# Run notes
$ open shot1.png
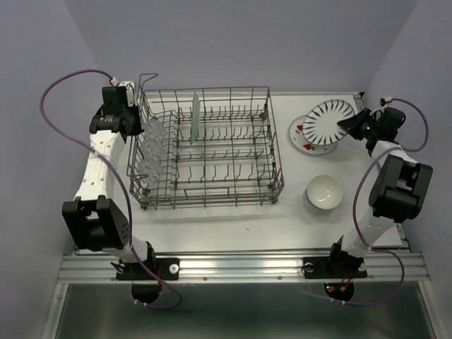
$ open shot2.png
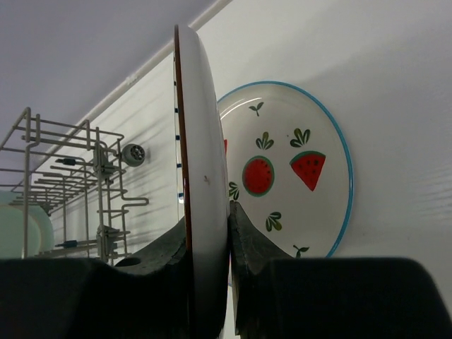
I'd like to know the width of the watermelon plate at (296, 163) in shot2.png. 3.0 cm
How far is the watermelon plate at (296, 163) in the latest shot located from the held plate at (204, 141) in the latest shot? 18.0 cm
